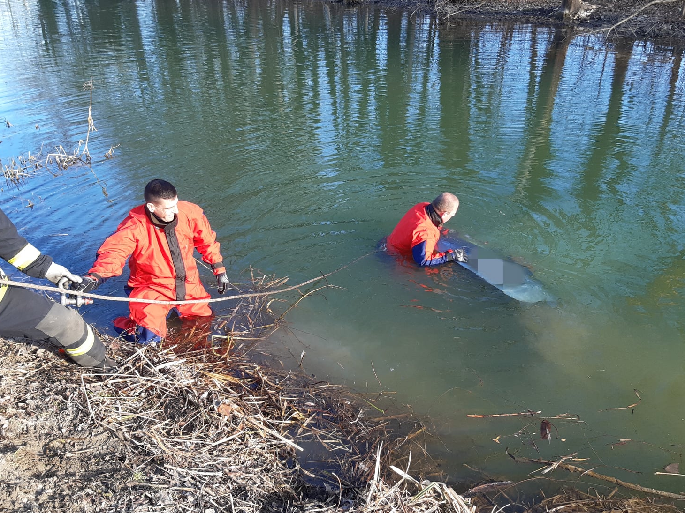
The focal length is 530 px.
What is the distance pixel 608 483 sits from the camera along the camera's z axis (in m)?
3.77

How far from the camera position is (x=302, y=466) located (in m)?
3.68

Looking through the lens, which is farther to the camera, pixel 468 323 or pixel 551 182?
pixel 551 182

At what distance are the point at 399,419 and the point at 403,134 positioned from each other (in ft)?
22.3

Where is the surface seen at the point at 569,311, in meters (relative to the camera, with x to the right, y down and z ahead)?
(2.38, 0.57, 5.62)

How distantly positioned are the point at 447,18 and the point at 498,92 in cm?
961

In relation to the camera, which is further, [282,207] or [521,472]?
[282,207]

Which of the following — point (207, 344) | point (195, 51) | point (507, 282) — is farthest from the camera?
point (195, 51)

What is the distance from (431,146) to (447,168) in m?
0.94

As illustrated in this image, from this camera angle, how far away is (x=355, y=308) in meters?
5.82

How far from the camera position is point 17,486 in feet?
9.64

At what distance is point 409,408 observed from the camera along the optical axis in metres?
4.47

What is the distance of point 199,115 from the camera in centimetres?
1107

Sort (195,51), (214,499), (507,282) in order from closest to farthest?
(214,499)
(507,282)
(195,51)

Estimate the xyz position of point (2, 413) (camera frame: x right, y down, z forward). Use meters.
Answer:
(-2.26, 1.05, 3.44)

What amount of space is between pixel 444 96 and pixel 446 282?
7069mm

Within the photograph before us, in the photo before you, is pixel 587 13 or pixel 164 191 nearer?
pixel 164 191

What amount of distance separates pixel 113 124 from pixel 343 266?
689 centimetres

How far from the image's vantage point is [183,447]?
337 cm

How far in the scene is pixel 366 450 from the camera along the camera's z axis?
3918 mm

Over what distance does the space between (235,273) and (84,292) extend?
251cm

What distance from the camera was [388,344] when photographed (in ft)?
17.3

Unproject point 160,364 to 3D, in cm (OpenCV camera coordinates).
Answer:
(-139, 83, 399)
